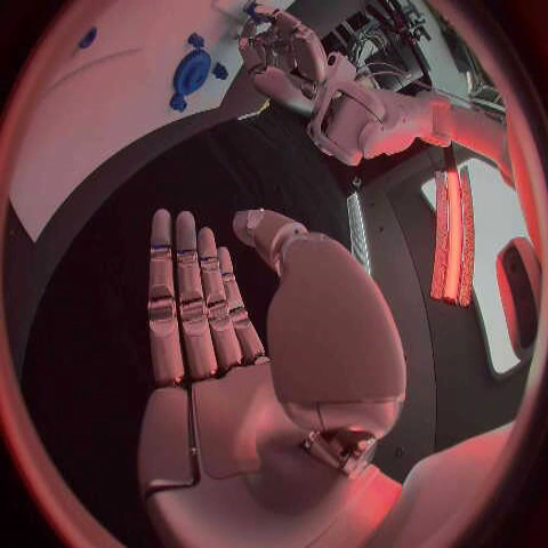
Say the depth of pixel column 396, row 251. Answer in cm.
Close to 140.2 centimetres.
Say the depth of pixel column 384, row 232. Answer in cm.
Close to 162.3 centimetres.
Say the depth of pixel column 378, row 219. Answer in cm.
Close to 176.8 centimetres.
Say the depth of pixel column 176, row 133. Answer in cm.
Close to 23.0 centimetres.
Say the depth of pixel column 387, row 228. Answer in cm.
Close to 159.8 centimetres.
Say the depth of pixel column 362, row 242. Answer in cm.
Close to 185.7 centimetres.
